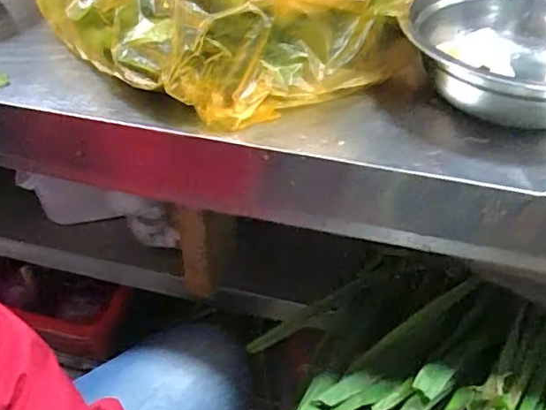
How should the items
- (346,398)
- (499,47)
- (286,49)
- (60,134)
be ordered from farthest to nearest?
(346,398) → (499,47) → (60,134) → (286,49)

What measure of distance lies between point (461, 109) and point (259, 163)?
147 mm

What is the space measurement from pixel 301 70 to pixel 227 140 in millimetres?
69

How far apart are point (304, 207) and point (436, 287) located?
26.1 cm

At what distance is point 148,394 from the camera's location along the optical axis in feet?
1.733

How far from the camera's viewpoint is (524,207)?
0.330 m

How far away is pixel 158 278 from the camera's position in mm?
657

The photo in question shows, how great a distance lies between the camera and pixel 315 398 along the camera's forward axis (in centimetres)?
49.5

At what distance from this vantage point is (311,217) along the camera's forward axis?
383 mm

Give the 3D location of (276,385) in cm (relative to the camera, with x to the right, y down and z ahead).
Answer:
(0.3, 26.1, 80.7)

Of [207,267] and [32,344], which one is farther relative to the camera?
[207,267]

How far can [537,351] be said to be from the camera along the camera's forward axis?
50.3cm

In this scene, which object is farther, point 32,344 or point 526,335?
point 526,335

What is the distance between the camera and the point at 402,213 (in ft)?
1.172

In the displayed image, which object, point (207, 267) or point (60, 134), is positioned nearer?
point (60, 134)

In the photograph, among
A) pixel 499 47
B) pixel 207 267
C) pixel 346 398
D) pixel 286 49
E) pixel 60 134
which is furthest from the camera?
pixel 207 267

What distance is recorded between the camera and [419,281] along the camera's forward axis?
0.582 m

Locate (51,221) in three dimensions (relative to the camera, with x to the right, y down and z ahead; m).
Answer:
(-0.290, 0.021, 0.686)

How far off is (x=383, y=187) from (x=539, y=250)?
104 millimetres

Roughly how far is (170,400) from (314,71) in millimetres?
354

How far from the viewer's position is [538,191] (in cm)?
32.1

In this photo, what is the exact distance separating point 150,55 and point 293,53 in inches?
3.70

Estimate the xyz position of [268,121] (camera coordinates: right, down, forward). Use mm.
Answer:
(-4, -58, 367)
